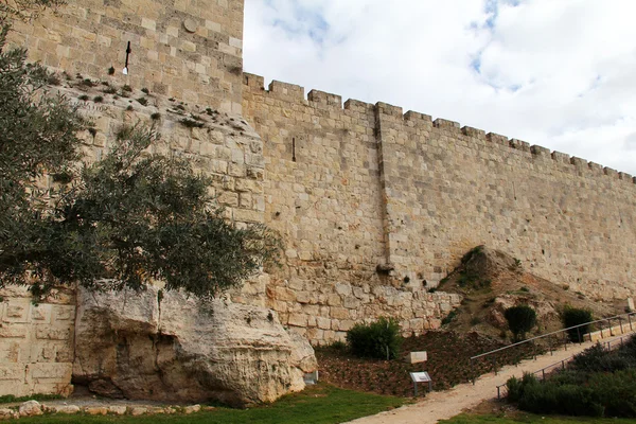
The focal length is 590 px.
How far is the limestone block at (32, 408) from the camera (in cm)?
729.9
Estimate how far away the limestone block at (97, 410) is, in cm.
764.8
